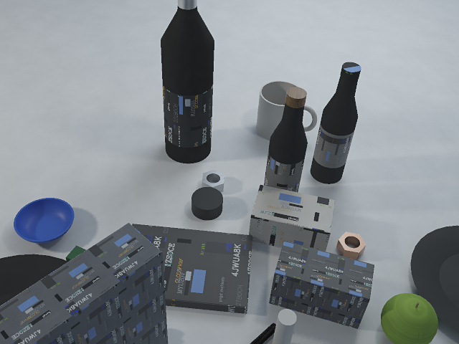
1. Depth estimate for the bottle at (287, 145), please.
818 mm
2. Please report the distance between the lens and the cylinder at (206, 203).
890 mm
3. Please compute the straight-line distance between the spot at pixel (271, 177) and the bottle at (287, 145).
77 mm
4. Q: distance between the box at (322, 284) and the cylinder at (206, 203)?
254 mm
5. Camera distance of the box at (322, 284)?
723 mm
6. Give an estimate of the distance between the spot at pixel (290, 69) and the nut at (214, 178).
419 mm
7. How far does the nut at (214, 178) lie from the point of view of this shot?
960 mm
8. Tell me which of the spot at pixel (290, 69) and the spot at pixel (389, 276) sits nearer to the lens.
The spot at pixel (389, 276)
